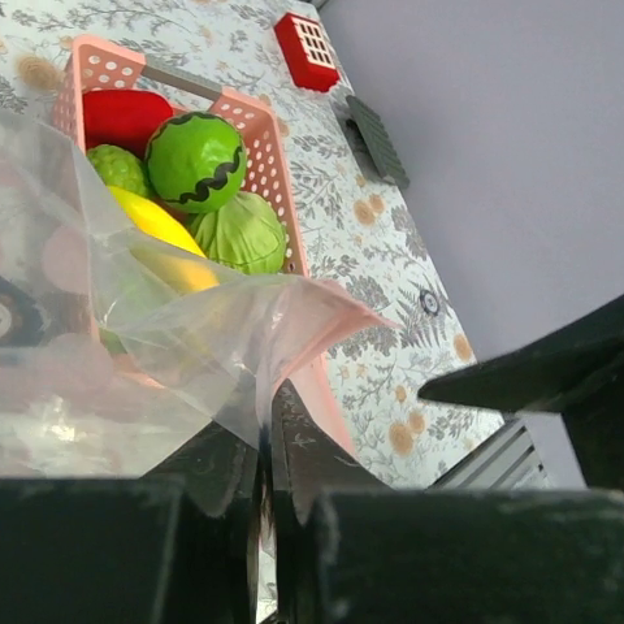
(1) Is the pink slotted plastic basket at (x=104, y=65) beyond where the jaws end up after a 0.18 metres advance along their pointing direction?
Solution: Yes.
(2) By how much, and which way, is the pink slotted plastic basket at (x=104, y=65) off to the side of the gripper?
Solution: Probably 143 millimetres left.
